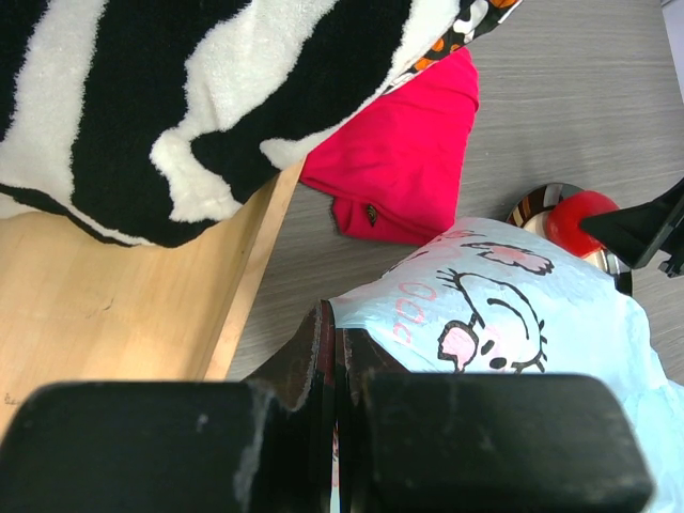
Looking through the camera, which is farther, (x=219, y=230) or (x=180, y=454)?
(x=219, y=230)

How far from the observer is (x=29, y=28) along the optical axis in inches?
4.79

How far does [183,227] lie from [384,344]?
0.765ft

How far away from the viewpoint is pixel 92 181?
20.8 cm

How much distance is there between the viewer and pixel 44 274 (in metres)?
0.322

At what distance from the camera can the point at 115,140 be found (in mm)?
191

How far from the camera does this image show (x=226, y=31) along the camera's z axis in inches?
6.08

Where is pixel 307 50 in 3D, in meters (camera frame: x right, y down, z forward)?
(-0.016, -0.091, 0.183)

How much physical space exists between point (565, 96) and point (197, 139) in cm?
53.4

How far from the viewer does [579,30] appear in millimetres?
591

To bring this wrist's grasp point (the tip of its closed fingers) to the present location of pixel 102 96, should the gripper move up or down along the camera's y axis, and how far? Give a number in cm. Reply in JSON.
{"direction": "up", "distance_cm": 8.1}

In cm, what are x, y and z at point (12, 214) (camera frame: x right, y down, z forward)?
(-23.6, -3.2, 29.6)

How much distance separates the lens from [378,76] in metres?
0.208

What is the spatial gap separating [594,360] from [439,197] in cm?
28.1

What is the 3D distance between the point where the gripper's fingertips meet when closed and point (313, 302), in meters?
0.259

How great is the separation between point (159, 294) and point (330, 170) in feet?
0.626

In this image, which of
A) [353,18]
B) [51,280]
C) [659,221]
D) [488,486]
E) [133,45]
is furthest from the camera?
[659,221]

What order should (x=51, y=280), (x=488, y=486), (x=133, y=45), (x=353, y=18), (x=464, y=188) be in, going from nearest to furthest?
(x=488, y=486) → (x=133, y=45) → (x=353, y=18) → (x=51, y=280) → (x=464, y=188)

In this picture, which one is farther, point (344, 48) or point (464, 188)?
point (464, 188)

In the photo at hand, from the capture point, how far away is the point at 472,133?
1.637 feet

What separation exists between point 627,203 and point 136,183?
2.071 ft

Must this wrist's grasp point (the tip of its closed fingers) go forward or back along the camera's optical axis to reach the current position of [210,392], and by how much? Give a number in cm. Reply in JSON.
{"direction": "back", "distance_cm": 11.6}

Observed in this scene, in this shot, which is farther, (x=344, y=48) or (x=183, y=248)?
(x=183, y=248)

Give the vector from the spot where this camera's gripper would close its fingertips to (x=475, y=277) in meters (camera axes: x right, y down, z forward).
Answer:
(0.058, -0.011, 0.023)

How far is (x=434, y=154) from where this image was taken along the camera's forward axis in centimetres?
45.1

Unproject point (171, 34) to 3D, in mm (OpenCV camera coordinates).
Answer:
(-61, -79, 147)

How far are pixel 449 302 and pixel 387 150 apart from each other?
0.305 m
